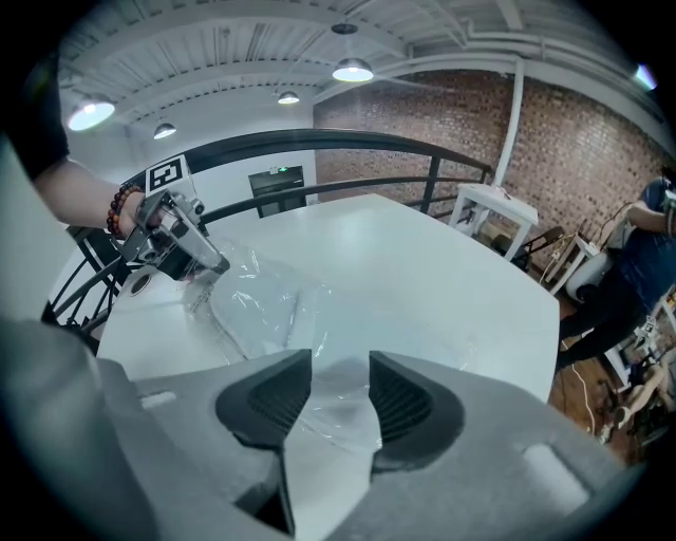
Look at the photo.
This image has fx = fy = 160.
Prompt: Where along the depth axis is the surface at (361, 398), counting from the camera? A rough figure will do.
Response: 0.1 m.

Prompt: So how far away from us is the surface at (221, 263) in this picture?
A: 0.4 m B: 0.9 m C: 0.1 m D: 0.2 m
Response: D

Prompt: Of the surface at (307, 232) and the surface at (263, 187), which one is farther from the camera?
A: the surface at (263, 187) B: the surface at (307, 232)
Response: A

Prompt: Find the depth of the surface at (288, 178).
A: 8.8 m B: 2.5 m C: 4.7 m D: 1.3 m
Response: C

